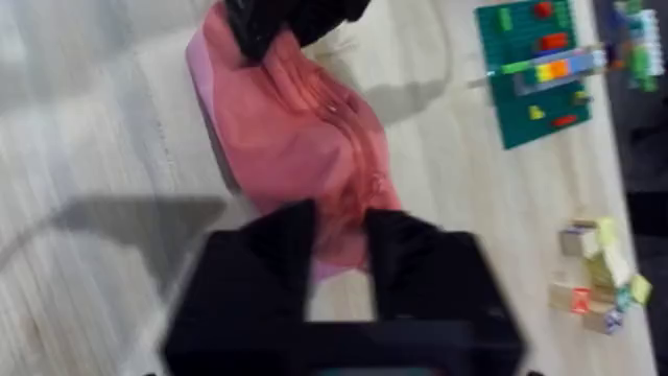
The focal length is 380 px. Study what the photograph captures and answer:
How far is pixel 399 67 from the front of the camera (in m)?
0.376

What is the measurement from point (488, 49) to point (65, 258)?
0.437 meters

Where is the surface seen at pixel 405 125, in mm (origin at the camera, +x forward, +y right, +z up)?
(380, 66, 56)

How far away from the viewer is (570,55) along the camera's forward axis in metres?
0.391

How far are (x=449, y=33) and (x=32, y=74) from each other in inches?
14.31

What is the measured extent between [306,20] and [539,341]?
17.58 inches

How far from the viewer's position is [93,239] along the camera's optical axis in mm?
268

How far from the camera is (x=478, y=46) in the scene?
0.420 m

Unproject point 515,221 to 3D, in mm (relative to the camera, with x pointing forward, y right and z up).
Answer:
(442, 204, -46)

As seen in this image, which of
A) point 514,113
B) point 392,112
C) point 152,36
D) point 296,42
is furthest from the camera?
point 514,113

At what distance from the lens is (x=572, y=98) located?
0.481 meters

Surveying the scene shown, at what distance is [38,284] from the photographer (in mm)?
255

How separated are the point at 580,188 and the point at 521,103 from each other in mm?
150

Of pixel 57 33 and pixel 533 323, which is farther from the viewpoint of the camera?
pixel 533 323

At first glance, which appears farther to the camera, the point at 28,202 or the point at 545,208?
the point at 545,208

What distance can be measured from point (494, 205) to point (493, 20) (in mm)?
207

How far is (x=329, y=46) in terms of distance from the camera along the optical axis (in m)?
0.345

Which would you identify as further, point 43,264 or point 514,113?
point 514,113

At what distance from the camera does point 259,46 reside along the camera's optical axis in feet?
0.783

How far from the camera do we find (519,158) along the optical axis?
1.465 ft

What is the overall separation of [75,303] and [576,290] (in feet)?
1.622

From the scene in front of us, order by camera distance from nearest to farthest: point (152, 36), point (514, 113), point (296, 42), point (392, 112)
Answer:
point (296, 42)
point (152, 36)
point (392, 112)
point (514, 113)

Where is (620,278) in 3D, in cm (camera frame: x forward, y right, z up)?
(47.8, 35.3, -12.0)
